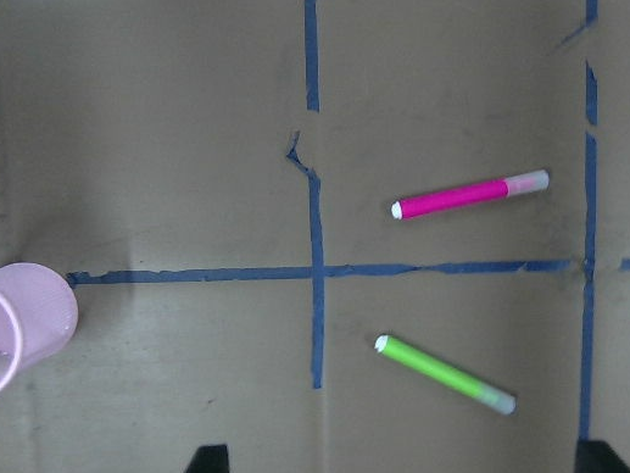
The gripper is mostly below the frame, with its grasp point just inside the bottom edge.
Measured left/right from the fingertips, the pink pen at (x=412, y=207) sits 3 cm to the right.
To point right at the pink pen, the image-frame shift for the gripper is up.
